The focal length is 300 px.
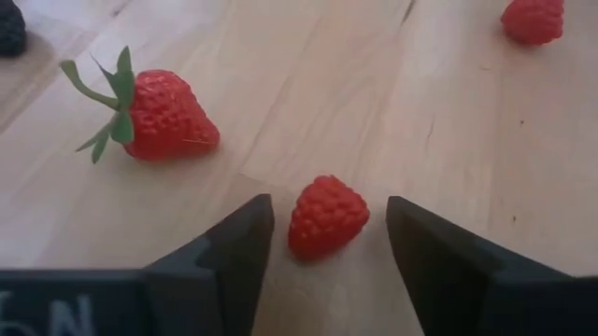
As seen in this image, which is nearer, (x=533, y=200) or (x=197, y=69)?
(x=533, y=200)

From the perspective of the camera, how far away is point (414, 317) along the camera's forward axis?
0.317 feet

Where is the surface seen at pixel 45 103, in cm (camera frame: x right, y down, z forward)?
(-10.7, -2.7, 12.6)

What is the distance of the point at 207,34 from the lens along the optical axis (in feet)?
0.479

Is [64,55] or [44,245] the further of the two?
[64,55]

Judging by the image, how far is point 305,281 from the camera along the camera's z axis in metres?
0.100

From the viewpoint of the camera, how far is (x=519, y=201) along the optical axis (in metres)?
0.114

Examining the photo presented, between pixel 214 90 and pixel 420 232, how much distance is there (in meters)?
0.101

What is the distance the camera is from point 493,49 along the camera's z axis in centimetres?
14.9

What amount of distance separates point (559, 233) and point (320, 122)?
9.8 centimetres

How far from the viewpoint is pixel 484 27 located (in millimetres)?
156

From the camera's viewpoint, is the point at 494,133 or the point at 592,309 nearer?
the point at 592,309

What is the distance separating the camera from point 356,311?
97 millimetres

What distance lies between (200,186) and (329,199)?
49 millimetres

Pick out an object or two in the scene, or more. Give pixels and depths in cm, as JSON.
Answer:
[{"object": "small red raspberry", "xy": [326, 215], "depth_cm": 9.6}, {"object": "strawberry", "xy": [164, 118], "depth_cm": 10.4}]

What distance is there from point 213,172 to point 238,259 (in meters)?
0.050

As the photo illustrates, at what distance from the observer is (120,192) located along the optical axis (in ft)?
0.361

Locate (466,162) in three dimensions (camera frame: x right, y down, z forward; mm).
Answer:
(67, -2, 120)
